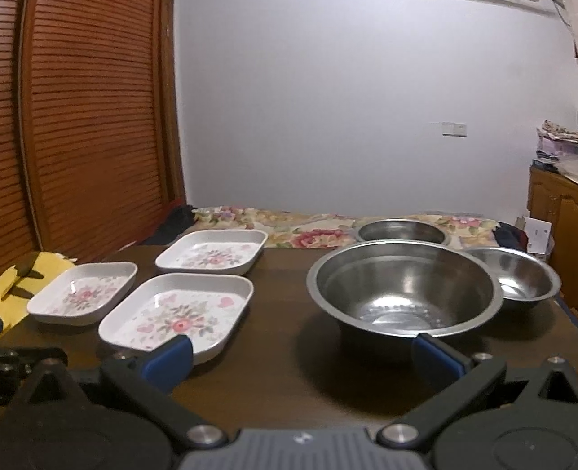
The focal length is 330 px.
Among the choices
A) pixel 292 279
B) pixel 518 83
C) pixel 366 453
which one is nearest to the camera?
pixel 366 453

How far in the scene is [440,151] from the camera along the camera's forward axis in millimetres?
2040

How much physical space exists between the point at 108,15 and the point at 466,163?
2.223 metres

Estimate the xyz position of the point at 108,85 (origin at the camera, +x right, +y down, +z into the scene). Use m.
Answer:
(-0.683, -0.571, 1.024)

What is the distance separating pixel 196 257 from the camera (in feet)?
1.655

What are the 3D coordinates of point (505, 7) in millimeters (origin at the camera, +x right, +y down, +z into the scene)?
(1495, -1666, 1547)

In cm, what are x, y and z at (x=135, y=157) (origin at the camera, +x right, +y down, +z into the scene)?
(-63.8, -32.8, 124.8)

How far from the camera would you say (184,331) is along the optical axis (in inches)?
12.44

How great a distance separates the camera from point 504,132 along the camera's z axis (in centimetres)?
186.3

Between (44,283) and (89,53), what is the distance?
802 mm

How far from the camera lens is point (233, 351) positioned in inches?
11.41

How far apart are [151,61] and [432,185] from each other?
1879 millimetres

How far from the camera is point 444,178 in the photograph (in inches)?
82.14

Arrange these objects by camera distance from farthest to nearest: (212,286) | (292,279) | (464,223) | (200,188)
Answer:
(200,188)
(464,223)
(292,279)
(212,286)

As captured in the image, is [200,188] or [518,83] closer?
[518,83]

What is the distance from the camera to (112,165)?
3.651 feet

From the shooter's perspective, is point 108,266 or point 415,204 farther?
point 415,204

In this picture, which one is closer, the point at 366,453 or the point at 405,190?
the point at 366,453

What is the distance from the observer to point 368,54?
77.19 inches

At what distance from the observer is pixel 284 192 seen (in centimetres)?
241.7

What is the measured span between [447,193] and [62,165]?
7.257ft

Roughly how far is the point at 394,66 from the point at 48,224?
2.128 metres

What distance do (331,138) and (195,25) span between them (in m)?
1.434
